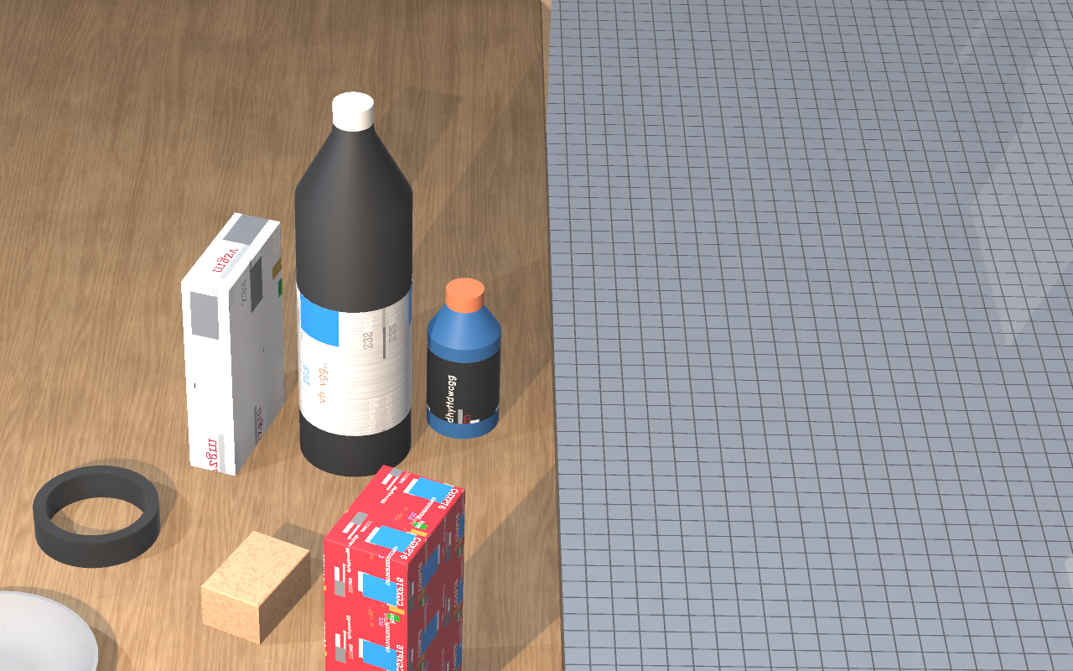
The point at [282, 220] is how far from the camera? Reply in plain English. About 2.48 m.
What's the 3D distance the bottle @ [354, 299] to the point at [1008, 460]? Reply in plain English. 1.37 m
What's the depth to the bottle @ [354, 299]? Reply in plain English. Approximately 2.09 m.
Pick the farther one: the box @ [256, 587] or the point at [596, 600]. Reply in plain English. I think the point at [596, 600].
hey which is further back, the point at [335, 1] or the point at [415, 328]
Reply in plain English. Looks like the point at [335, 1].
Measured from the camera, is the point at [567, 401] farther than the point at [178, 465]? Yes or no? Yes.
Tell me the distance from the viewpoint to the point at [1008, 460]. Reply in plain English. 3.26 m from the camera.
